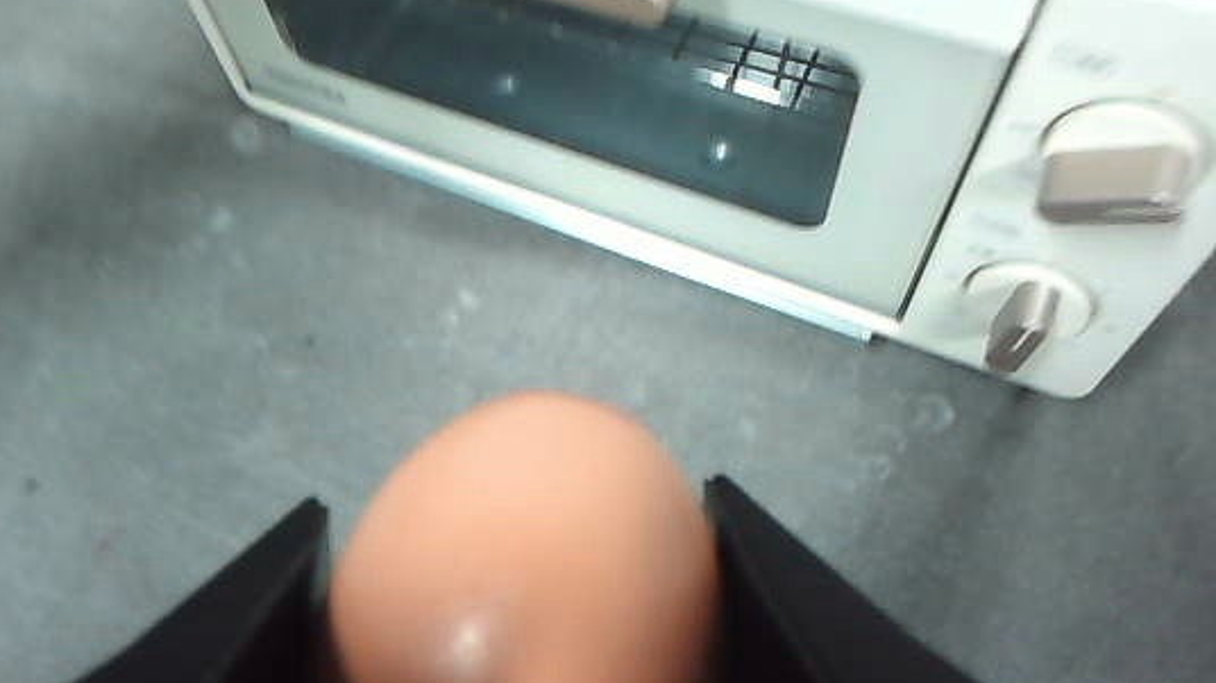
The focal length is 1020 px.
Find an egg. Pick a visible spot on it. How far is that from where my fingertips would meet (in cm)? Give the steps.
Where the fingertips would meet: pixel (516, 521), depth ≈ 12.3 cm
Egg: pixel (518, 675), depth ≈ 8.7 cm
Forward = object depth − fingertip depth = 8.7 − 12.3 = -3.6 cm
Right of the fingertips ≈ 0.0 cm
Down from the fingertips ≈ 0.4 cm
Total distance = √(forward² + right² + down²) = √((-3.6)² + 0.0² + 0.4²) = 3.6 cm
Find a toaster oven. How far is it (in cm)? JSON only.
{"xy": [840, 39], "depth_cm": 27.3}
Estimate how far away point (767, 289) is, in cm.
38.5
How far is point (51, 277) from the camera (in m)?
0.458
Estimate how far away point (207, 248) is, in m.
0.458
